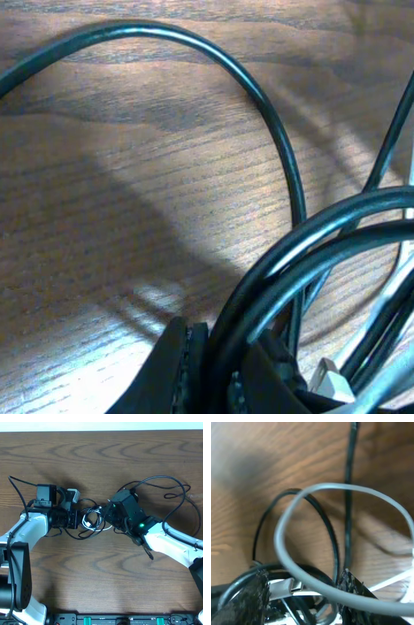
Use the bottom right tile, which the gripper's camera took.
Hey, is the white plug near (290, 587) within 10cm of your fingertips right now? yes
